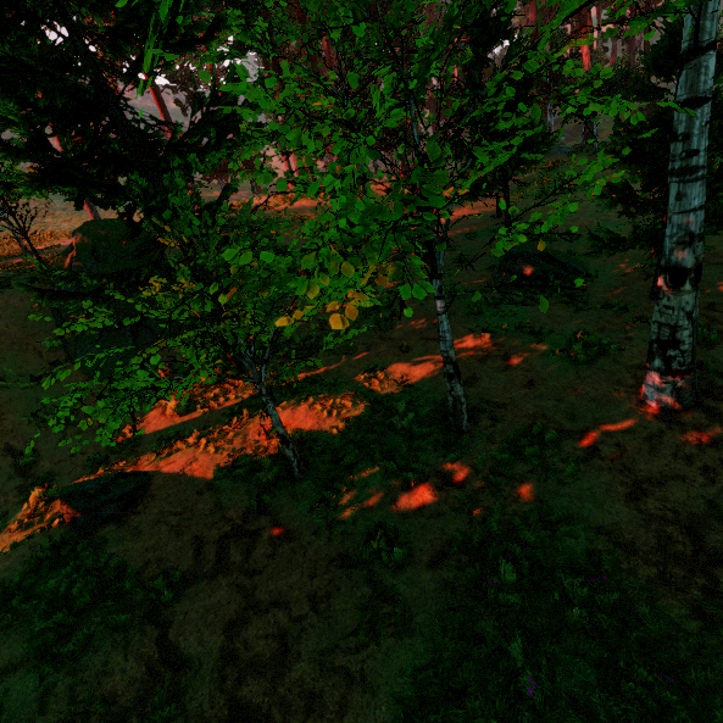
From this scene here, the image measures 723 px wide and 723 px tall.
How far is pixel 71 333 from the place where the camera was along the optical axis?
30.8ft

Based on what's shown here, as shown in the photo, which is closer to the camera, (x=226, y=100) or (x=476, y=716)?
(x=476, y=716)

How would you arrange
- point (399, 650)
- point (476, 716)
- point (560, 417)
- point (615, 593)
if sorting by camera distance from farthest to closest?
point (560, 417) > point (399, 650) > point (615, 593) > point (476, 716)

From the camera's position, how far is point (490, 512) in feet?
19.6

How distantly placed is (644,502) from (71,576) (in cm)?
882

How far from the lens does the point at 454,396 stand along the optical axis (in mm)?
7246

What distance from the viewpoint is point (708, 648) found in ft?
13.0

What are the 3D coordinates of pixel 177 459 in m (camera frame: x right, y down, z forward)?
(-4.33, 2.29, 9.33)

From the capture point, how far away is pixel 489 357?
31.3ft

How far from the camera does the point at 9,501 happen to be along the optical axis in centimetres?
990

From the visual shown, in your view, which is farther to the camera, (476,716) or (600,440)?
(600,440)

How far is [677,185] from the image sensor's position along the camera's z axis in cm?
528

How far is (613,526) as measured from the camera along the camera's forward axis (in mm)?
5280

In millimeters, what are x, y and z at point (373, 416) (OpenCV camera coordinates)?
(279, 1199, 8581)

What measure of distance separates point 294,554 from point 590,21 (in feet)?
156

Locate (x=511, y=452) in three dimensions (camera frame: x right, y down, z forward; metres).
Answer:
(2.62, 1.59, 6.77)

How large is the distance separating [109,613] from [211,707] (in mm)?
2276

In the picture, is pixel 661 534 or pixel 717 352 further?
pixel 717 352

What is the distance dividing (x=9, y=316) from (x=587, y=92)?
16909 mm

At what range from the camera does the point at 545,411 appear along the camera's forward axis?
7.45 metres

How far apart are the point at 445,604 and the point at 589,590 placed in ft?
5.70

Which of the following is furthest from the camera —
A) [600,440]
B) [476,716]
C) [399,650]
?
[600,440]

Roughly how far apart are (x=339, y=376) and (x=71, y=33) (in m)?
9.83
